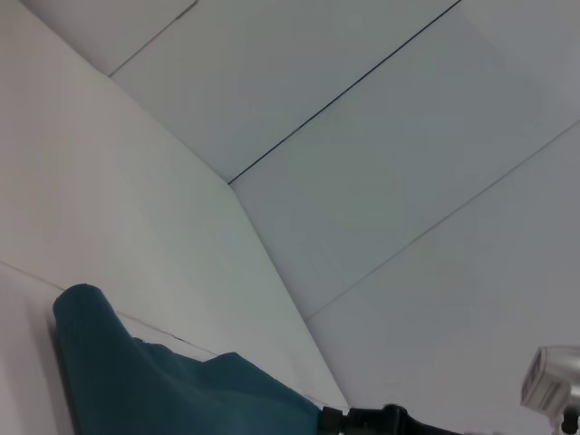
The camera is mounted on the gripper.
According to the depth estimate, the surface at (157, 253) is 62.9 cm from the camera.
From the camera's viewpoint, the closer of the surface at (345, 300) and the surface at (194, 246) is the surface at (194, 246).
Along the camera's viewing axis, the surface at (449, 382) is 87.6 cm out.
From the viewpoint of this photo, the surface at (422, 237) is 99.4 cm away.
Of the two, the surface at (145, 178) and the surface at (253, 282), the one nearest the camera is the surface at (145, 178).
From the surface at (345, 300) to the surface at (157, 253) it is 48.3 cm.
